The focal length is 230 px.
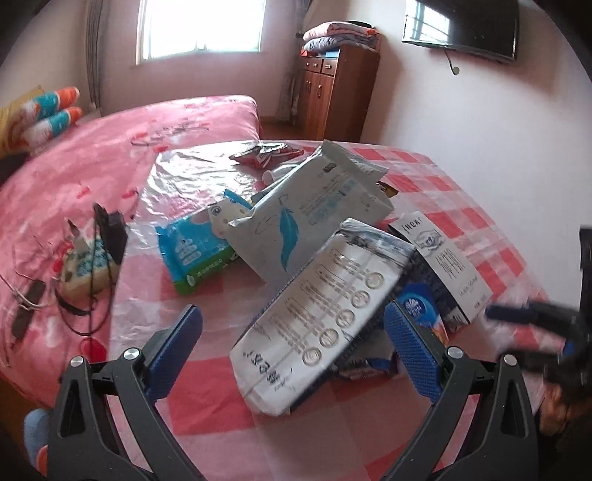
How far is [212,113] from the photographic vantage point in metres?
0.90

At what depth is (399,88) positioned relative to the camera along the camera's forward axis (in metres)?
1.03

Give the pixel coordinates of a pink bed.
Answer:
(92, 166)

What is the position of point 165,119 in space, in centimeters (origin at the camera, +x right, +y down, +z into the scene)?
(-59.9, -57.8, 83.9)

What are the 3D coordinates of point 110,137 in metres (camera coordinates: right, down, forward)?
(-0.843, -0.485, 0.711)

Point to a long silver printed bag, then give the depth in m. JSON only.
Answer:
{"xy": [318, 326], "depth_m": 0.125}

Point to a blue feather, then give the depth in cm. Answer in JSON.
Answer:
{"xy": [288, 232], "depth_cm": 17.9}

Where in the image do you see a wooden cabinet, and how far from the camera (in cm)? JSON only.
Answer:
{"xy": [333, 96], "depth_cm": 131.9}

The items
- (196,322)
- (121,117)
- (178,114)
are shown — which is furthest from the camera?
(121,117)

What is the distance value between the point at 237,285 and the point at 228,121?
32.74 inches

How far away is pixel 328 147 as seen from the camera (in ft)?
0.72

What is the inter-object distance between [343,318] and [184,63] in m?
2.74

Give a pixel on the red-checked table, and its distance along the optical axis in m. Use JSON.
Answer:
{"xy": [207, 403], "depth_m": 0.114}

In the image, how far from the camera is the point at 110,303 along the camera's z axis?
9.23 inches

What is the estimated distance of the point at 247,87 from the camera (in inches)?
79.77

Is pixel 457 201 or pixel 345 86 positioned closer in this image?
pixel 457 201

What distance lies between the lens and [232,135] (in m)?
0.67

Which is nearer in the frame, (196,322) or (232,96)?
(196,322)

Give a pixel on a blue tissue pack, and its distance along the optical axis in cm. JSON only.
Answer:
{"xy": [418, 307], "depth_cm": 15.5}

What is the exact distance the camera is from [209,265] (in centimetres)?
17.6

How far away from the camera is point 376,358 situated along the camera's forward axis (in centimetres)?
12.2

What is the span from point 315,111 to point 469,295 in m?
1.86

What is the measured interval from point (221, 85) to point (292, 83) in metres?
0.78
